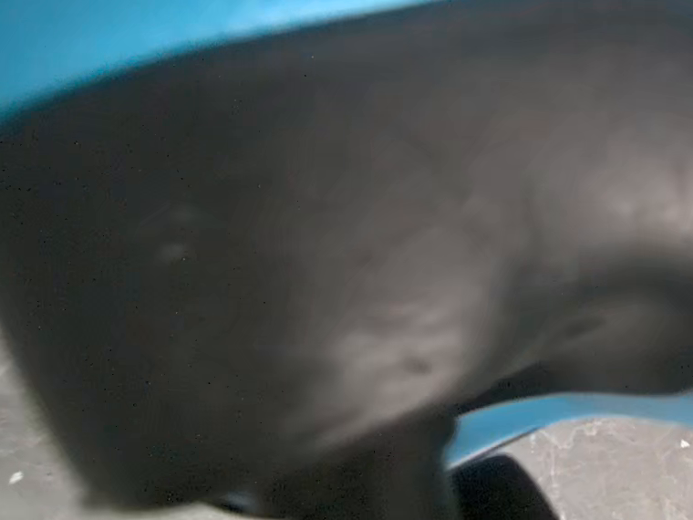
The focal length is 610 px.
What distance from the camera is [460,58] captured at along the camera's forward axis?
46 millimetres

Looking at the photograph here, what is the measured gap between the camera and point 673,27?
1.84 inches

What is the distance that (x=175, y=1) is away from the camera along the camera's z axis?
0.047 m

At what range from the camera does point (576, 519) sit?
0.899 feet

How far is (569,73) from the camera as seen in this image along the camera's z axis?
0.150ft

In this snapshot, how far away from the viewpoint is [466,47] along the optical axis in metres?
0.046

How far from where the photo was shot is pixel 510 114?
46mm
